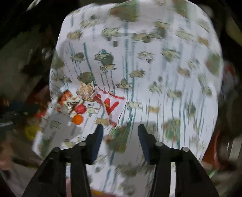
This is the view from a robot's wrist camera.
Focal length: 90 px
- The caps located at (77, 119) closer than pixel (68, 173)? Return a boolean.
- False
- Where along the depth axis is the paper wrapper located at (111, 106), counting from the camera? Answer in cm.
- ~28.5 cm
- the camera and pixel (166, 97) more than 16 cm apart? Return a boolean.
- True
